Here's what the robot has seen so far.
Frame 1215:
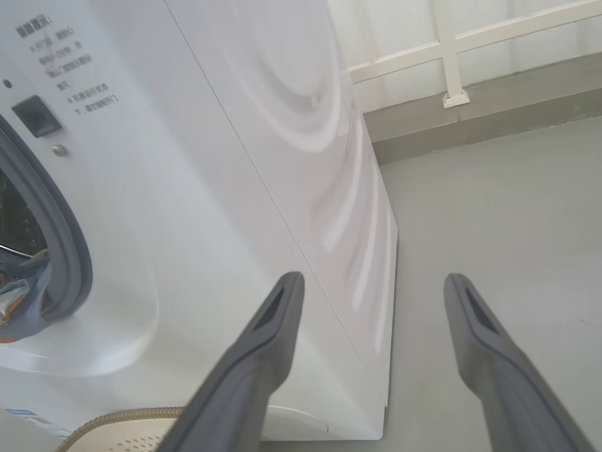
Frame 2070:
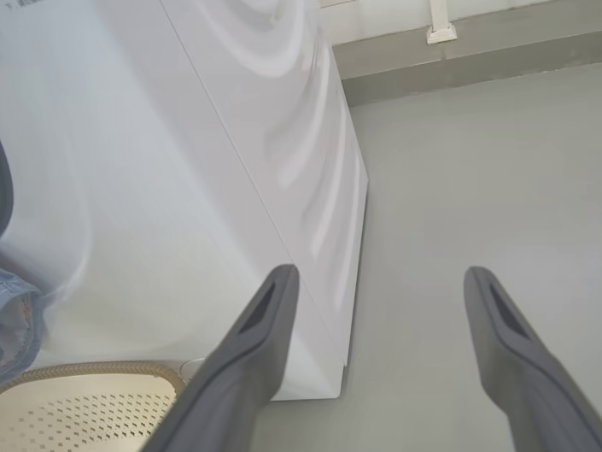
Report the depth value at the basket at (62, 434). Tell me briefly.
About 571 mm from the camera.
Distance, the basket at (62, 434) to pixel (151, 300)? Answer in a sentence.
That's roughly 319 mm.
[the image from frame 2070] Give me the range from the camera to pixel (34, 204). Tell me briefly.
Roughly 365 mm from the viewpoint.
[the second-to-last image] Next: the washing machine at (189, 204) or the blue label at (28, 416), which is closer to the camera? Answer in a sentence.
That's the washing machine.
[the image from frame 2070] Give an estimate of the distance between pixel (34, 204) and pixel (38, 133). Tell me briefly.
Roughly 77 mm in a straight line.
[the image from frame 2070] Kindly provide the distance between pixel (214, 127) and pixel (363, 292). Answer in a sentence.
My estimate is 385 mm.
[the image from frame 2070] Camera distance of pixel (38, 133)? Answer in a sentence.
It's 312 mm away.
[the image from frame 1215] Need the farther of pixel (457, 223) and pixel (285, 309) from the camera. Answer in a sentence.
Pixel (457, 223) is deeper.
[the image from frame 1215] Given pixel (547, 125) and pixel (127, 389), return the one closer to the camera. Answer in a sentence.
It looks like pixel (127, 389) is nearer.
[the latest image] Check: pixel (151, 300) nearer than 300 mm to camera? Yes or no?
no
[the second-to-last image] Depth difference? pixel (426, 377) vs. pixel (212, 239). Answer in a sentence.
My estimate is 222 mm.
